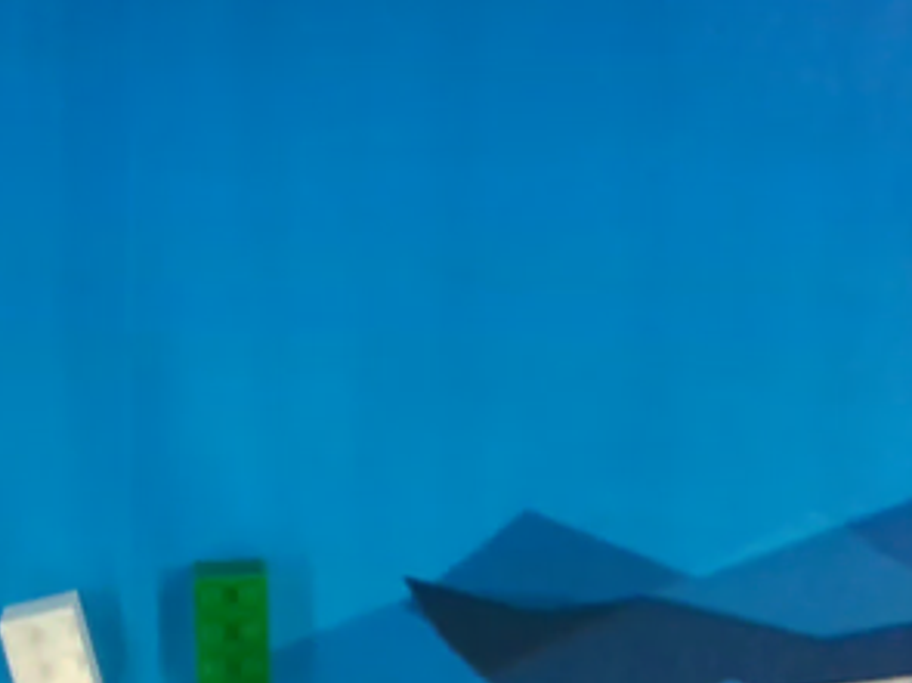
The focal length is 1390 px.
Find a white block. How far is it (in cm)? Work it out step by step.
Location: (47, 641)
Opposite edges: (10, 671), (91, 649)
Size in the image = √((91 − 10)² + (671 − 649)²) = 84 px
Actual size ≈ 1.7 cm
Depth = focal length × actual size / size in the image = 1390 × 1.7 / 84 = 28.1 cm
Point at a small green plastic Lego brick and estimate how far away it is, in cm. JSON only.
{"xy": [233, 588], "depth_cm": 29.3}
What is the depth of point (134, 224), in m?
0.286
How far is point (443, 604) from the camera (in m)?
0.306
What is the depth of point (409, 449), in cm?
29.8
